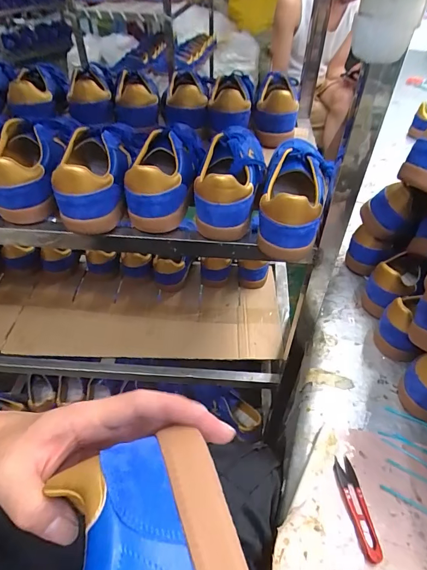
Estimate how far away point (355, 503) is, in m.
0.40
